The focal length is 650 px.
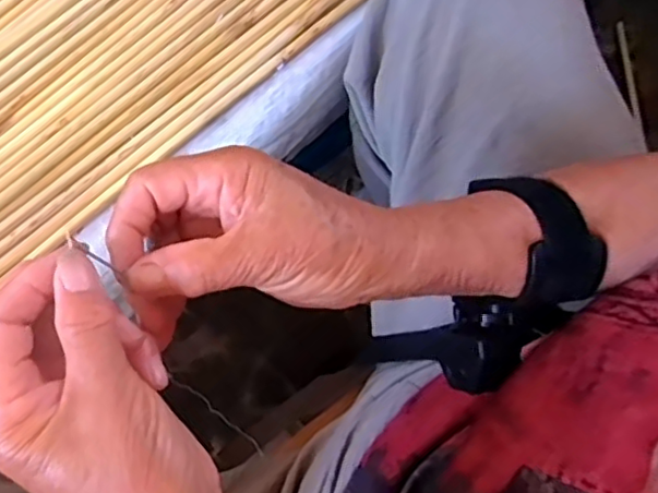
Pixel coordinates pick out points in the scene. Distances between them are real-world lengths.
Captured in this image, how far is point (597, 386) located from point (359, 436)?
0.139 m

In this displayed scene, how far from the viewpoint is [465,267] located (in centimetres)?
29.4

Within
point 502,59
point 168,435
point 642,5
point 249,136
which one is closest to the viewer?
point 168,435

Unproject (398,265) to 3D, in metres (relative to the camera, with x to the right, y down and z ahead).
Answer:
(0.025, 0.007, 0.275)

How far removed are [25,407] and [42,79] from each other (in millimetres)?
311

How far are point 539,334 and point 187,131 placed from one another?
0.852 ft

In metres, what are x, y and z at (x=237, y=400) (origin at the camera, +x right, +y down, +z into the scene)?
(-0.105, 0.169, 0.717)

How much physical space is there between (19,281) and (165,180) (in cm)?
6.9

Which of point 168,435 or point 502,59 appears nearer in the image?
point 168,435

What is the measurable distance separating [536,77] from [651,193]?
118 millimetres

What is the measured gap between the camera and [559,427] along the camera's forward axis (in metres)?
0.297

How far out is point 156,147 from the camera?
0.447 metres

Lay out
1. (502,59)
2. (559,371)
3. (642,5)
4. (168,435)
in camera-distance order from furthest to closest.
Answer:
(642,5) > (502,59) > (559,371) > (168,435)

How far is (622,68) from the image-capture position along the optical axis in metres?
0.873

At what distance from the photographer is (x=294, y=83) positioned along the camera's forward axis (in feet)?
1.586

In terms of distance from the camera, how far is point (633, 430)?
0.889ft

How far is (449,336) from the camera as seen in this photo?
1.130 feet

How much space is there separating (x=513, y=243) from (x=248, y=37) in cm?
26.9

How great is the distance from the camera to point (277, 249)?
249 mm

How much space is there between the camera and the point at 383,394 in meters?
0.406

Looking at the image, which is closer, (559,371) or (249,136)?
(559,371)

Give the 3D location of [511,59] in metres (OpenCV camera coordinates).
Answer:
(0.099, -0.109, 0.409)

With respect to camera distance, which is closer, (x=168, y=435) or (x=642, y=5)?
(x=168, y=435)
